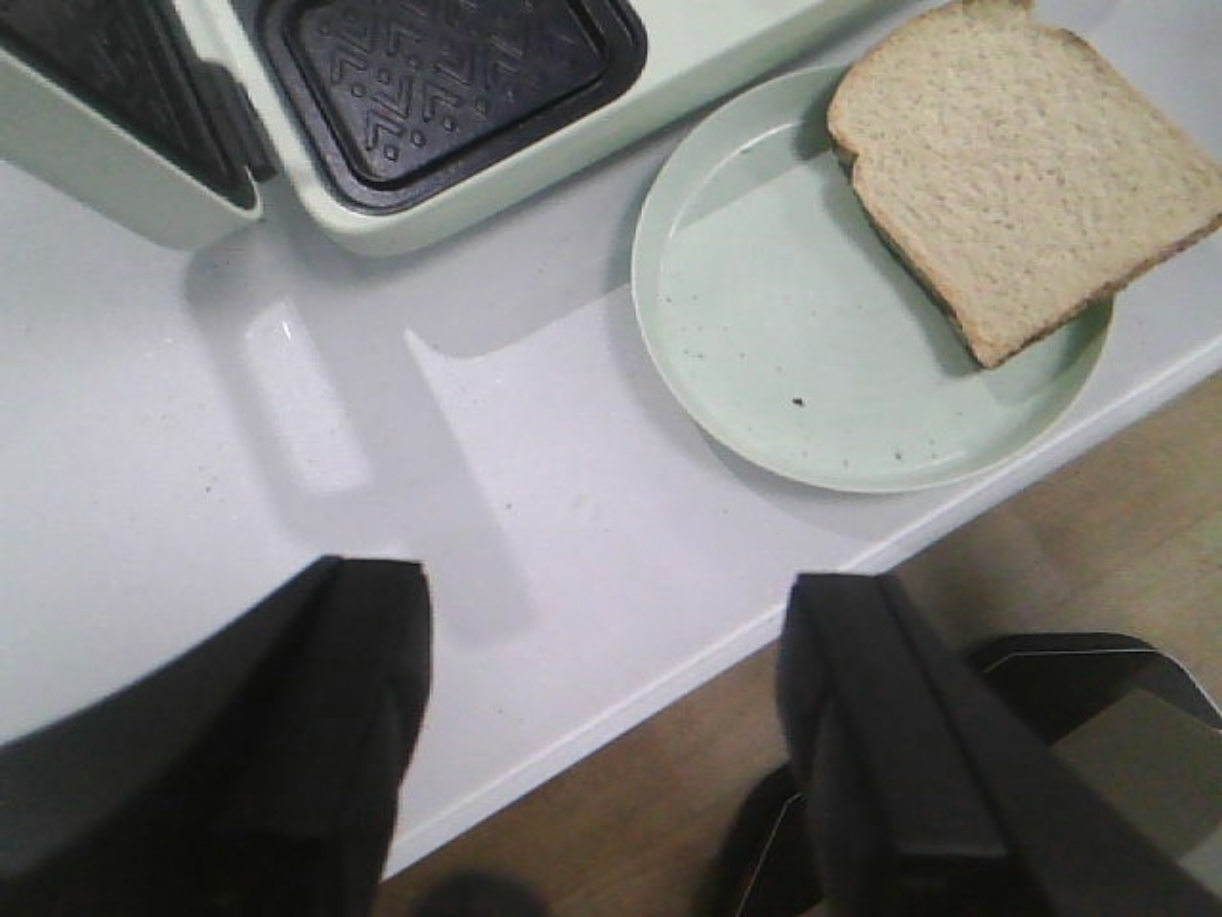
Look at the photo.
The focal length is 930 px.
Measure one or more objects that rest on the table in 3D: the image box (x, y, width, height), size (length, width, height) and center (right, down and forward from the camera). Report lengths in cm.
- light green plate: [632, 67, 479, 424]; [17.9, 14.0, 1.7]; [8.8, -6.2, 37.7] cm

